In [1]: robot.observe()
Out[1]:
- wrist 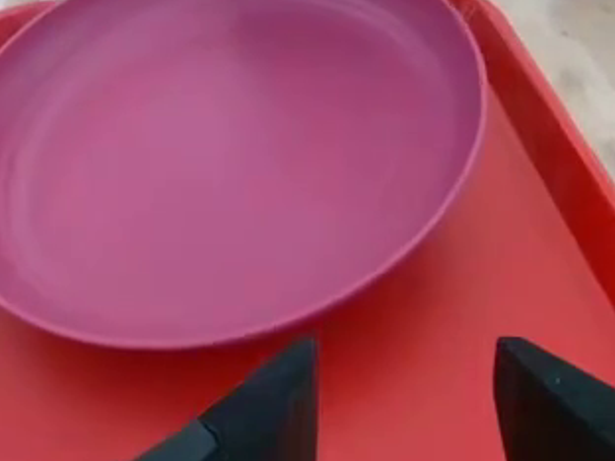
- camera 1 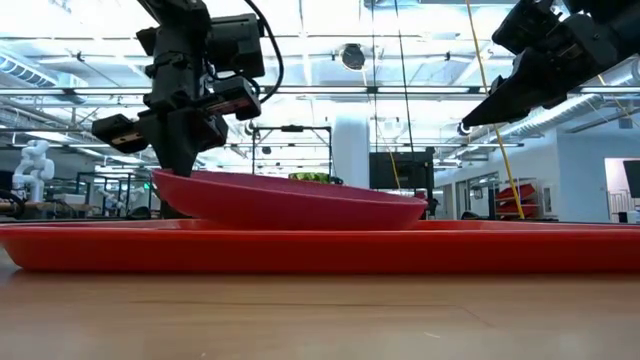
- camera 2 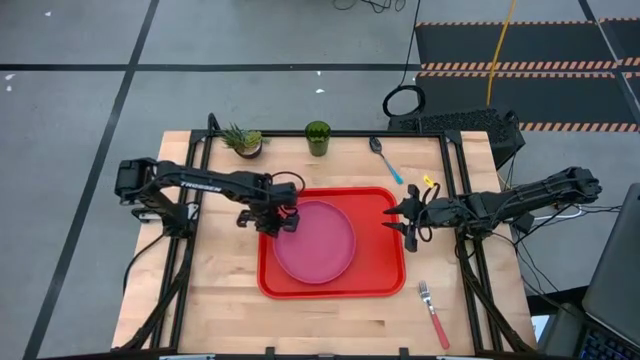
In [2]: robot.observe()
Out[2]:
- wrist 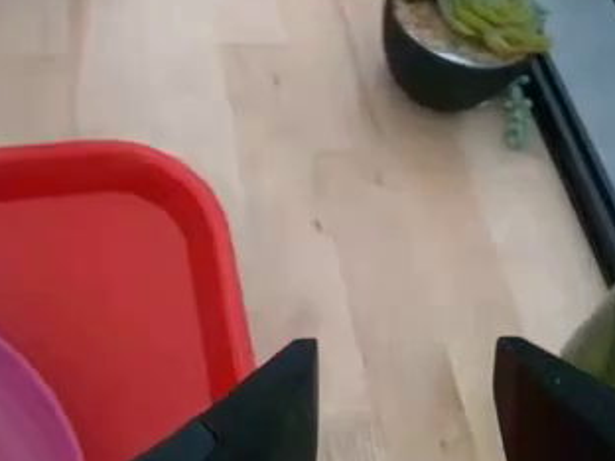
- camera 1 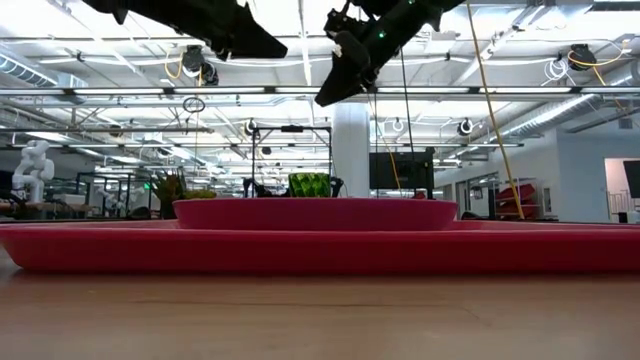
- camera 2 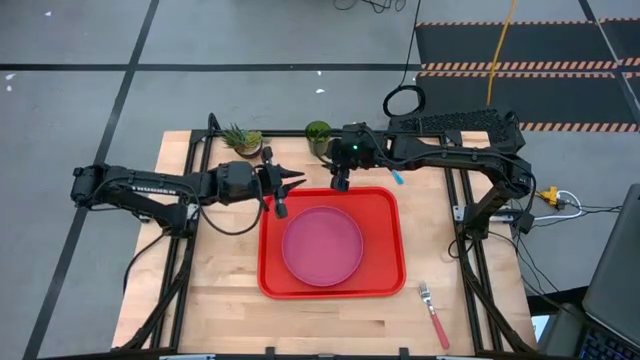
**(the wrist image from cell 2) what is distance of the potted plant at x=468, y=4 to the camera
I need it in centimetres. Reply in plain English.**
Maybe 37.4 cm.

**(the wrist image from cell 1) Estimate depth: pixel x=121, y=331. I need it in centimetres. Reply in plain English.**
Pixel x=121, y=331 sits about 26.0 cm away.

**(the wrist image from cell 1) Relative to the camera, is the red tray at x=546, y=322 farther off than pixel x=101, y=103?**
No.

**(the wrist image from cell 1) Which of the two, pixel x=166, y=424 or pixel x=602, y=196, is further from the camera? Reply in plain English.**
Pixel x=602, y=196.

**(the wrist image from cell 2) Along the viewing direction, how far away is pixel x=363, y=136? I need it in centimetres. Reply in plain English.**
That's 41.0 cm.

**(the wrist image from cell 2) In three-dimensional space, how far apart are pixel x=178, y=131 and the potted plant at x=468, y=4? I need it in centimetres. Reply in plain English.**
It comes to 18.8 cm.

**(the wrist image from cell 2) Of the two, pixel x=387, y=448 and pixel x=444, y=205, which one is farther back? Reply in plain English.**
Looks like pixel x=444, y=205.

